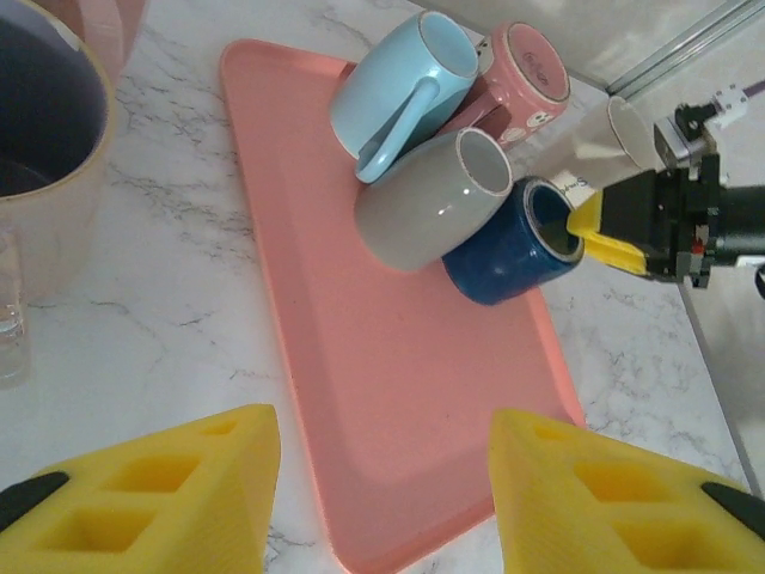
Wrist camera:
Horizontally, the cream mug at (56, 102) is offset from the gripper to the left.
Horizontally, the blue mug at (524, 248) is offset from the gripper to the right.
In tool coordinates, the vertical delta from the gripper's pointing axis to the cream mug at (56, 102) is 4 centimetres up.
